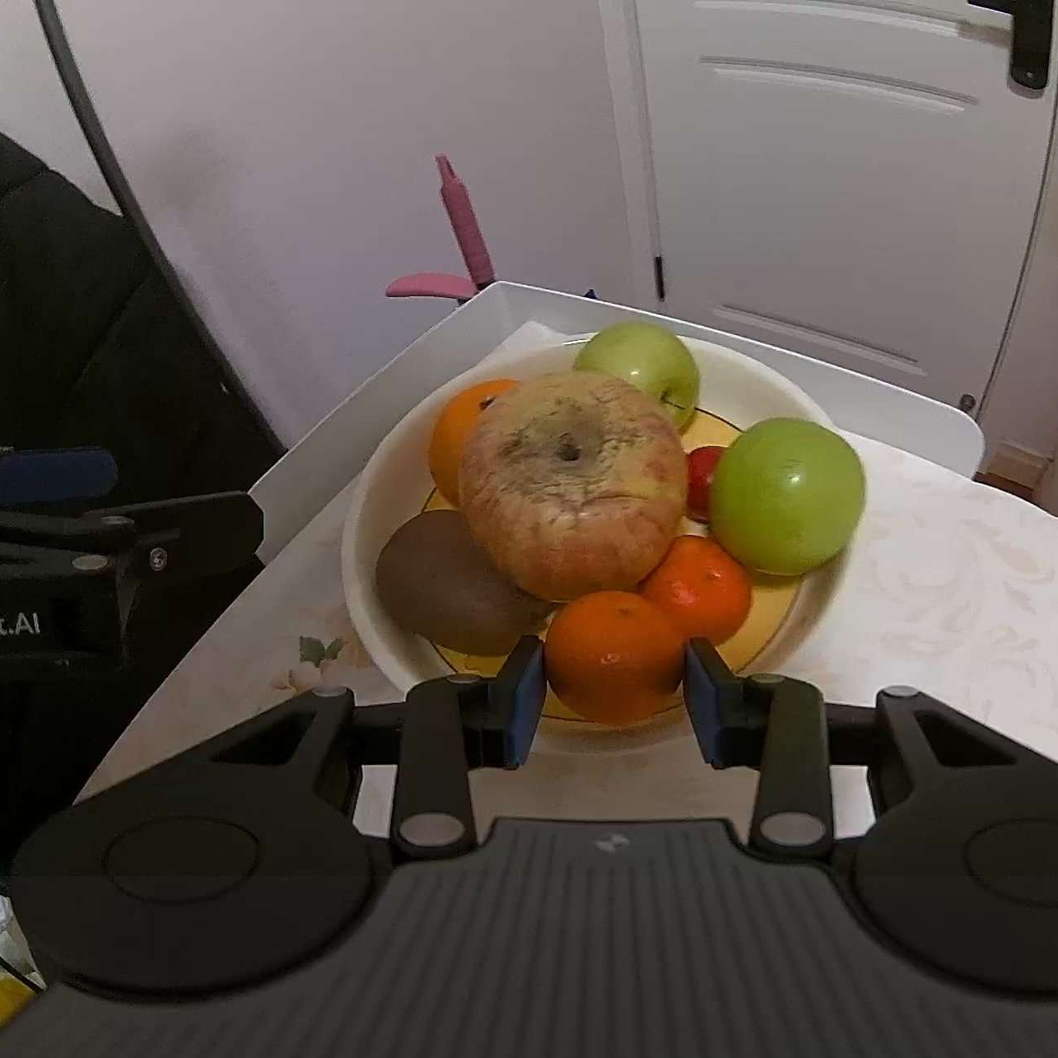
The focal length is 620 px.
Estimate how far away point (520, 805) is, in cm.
19.1
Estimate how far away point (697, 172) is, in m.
1.107
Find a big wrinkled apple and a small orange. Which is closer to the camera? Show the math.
Big wrinkled apple: pixel (571, 466), depth ≈ 17.2 cm
Small orange: pixel (612, 648), depth ≈ 13.4 cm
Comparison: 13.4 < 17.2
Answer: small orange
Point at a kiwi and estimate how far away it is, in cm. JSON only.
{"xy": [439, 584], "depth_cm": 20.6}
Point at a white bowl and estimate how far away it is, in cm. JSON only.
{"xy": [741, 388], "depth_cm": 27.5}
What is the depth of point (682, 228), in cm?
122.9
